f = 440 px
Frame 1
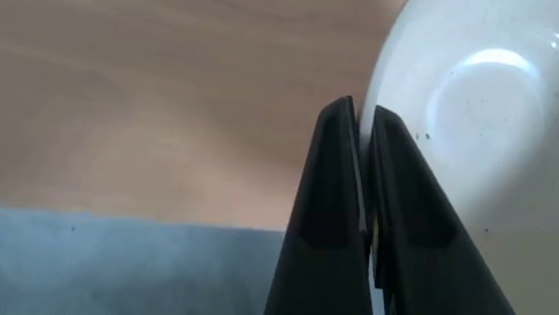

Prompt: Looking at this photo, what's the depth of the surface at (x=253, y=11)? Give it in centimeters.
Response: about 21.4 centimeters

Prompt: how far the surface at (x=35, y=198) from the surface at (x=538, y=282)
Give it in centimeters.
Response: about 18.3 centimeters

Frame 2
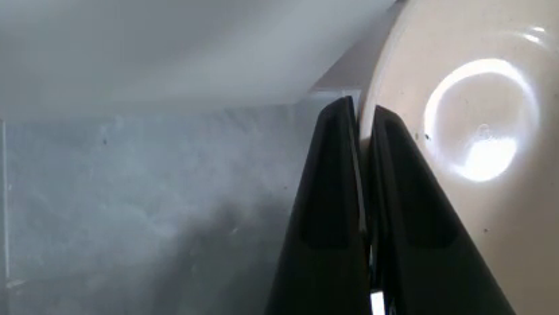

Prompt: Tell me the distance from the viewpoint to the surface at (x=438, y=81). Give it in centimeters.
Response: about 14.8 centimeters

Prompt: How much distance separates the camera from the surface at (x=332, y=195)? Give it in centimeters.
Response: about 8.4 centimeters

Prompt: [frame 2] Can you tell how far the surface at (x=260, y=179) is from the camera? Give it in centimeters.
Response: about 78.4 centimeters

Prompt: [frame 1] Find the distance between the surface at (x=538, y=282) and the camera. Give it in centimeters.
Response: about 14.9 centimeters

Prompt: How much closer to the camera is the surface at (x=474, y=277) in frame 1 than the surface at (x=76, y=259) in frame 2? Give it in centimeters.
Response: 63.3 centimeters

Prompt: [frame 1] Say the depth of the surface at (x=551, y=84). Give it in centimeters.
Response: about 15.3 centimeters

